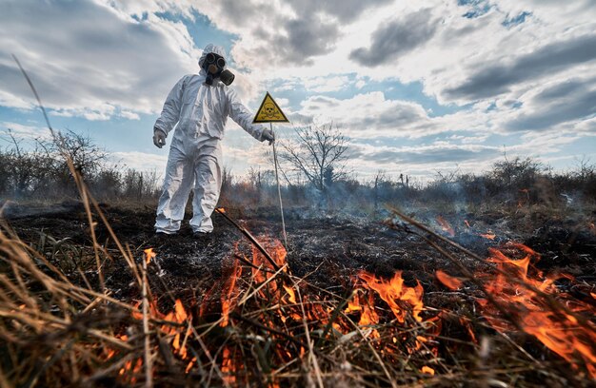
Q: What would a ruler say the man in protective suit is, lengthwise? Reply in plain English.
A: About 1.76 m.
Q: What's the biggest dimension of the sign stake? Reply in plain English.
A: Roughly 1.16 m at its longest.
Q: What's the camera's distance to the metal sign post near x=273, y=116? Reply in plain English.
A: Somewhere near 3.01 m.
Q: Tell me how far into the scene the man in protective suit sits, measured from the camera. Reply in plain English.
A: 3.00 m.
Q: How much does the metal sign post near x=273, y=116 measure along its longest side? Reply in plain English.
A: Around 1.43 m, longest side.
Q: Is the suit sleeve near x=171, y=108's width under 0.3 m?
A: Yes.
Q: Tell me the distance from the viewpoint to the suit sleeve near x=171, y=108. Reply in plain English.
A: Roughly 3.14 m.
